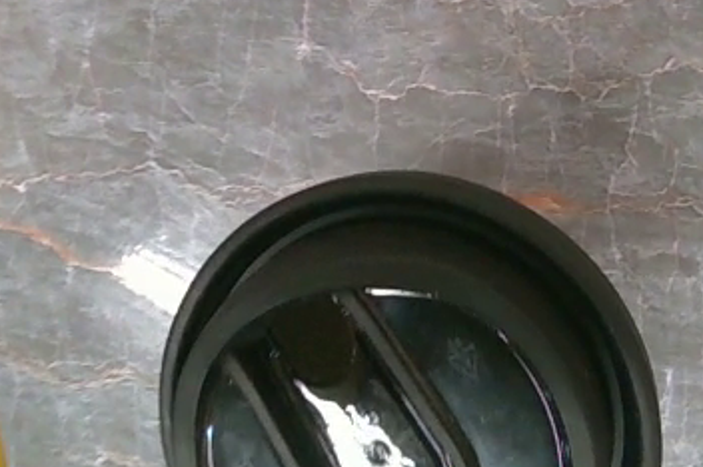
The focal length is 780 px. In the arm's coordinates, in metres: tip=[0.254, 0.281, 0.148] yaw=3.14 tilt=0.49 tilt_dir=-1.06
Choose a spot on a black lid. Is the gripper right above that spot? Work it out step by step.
Black lid: pixel (410, 416)
Spot straight below the gripper: (434, 361)
Offset right in the image ≈ -0.004 m
Offset up in the image ≈ -0.009 m
Image right, in the arm's axes = (cos(yaw), sin(yaw)) = (cos(3.14), sin(3.14)) = (-1.000, 0.002)
Image up, in the arm's axes = (-sin(yaw), cos(yaw)) = (-0.002, -1.000)
Move = offset right · image right + offset up · image up = -0.004 · (-1.000, 0.002) + (-0.009) · (-0.002, -1.000) = (0.004, 0.009) m
Goal = tip + move = (0.254, 0.281) + (0.004, 0.009) = (0.258, 0.290) m
Length of the move = √(0.004² + 0.009²) = 0.010 m
Lined up (within 0.02 m)? 0.010 < 0.02, so yes
